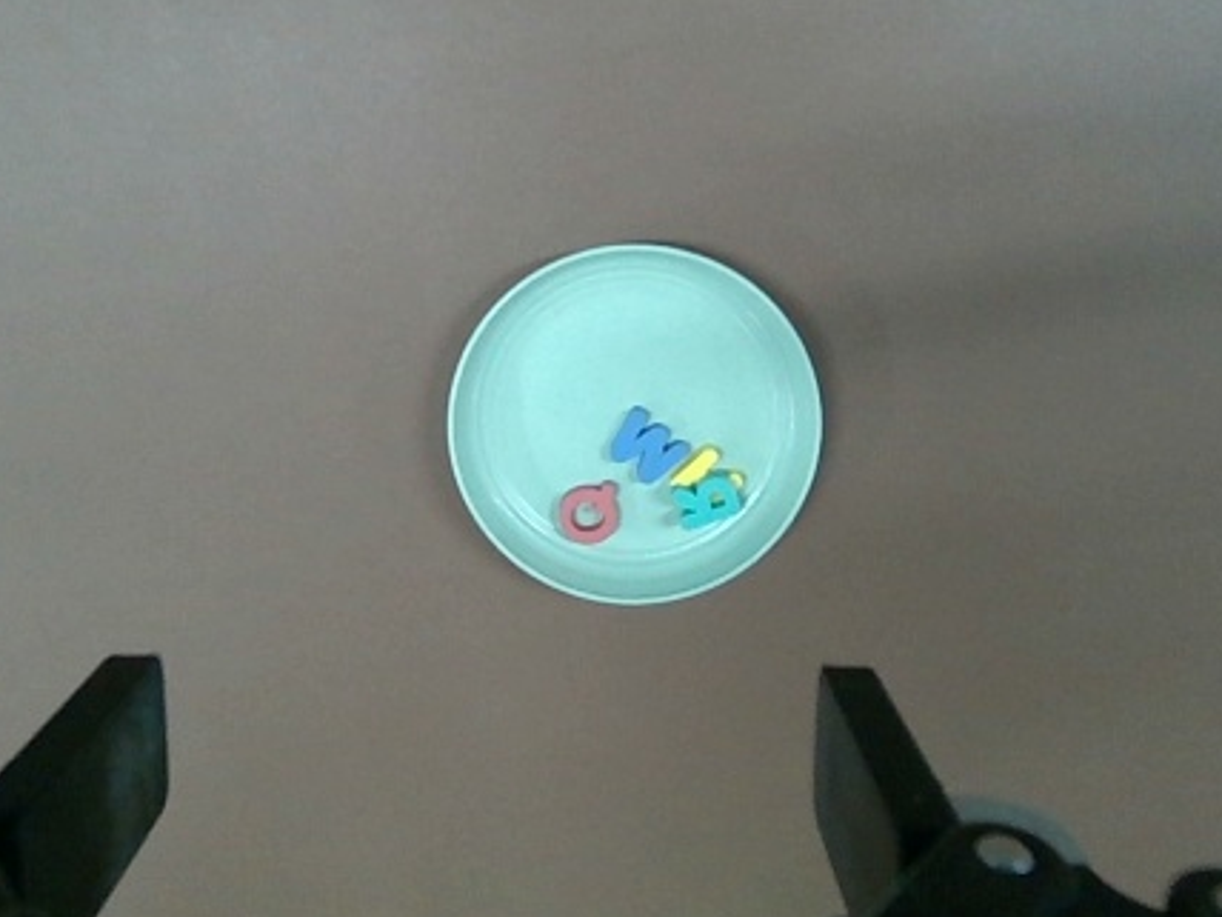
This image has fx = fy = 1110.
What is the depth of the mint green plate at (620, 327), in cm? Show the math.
True span: about 19.9 cm
Opposite edges: (449, 425), (820, 425)
Span in the image = 820 - 449 = 371 px
Depth = focal length * true span / span in the image = 1110 * 19.9 / 371 = 59.5 cm
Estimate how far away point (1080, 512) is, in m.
0.625
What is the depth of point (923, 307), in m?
0.605
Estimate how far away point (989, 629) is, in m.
0.637
